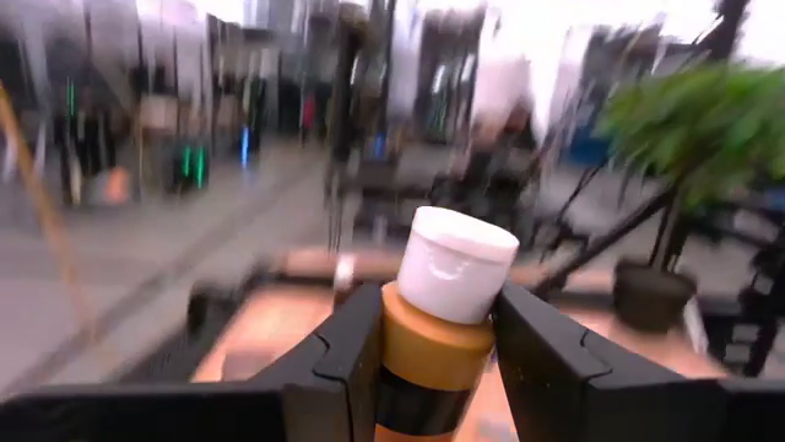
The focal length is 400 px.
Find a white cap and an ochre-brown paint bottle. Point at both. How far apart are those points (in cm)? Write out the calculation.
White cap: pixel (456, 265), depth ≈ 8.7 cm
Ochre-brown paint bottle: pixel (432, 346), depth ≈ 8.6 cm
Offset in the image plane ≈ 1.8 cm
Depth offset = 8.7 - 8.6 = 0.1 cm
Straight-line distance = √(offset in the image plane² + depth offset²) = √(1.8² + 0.1²) = 1.8 cm
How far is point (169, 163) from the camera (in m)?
4.348
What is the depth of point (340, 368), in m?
0.062
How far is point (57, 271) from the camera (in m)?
2.604
